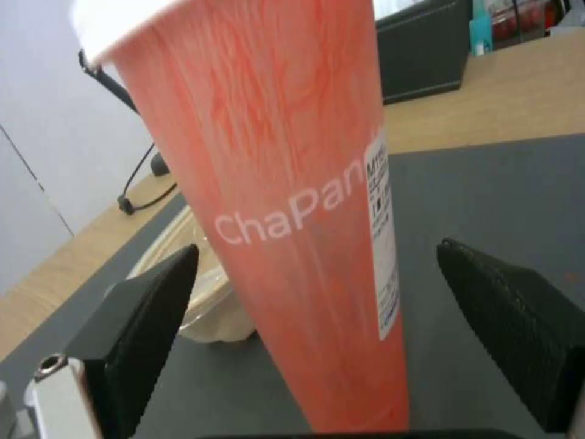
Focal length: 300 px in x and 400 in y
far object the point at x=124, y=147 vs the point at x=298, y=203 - the point at x=124, y=147
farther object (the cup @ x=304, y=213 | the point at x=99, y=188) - the point at x=99, y=188
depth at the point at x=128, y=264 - 0.44 meters
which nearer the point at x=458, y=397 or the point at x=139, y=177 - the point at x=458, y=397
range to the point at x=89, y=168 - 1.05 meters
